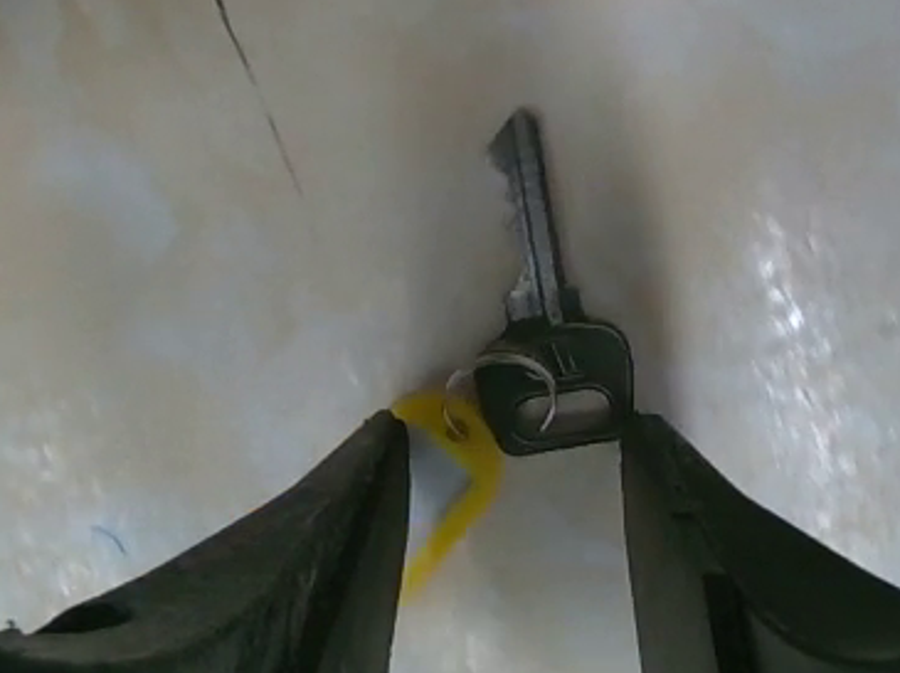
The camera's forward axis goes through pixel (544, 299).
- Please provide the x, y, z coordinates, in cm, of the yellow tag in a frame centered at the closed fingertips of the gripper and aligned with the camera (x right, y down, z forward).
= (-0.7, 0.4, 0.5)
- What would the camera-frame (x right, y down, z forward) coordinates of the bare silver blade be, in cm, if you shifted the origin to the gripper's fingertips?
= (0.2, -2.0, 0.2)
